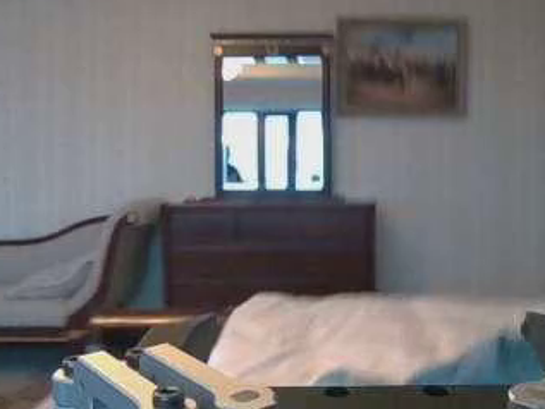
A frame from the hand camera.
Depth estimate for pixel column 291, row 220, please. Roughly is fine. Spell it out.
three hundred seventy-one centimetres
Depth estimate for pixel column 408, row 45, please. Roughly is fine. Spell it out.
four hundred ten centimetres
Depth estimate for pixel column 38, row 246, please. Roughly is fine. Spell it out.
four hundred seventeen centimetres
Depth estimate for pixel column 509, row 28, please. Roughly is fine. Spell it out.
four hundred seven centimetres
Depth estimate for pixel column 406, row 215, please. Roughly is fine. Spell it out.
four hundred fifteen centimetres
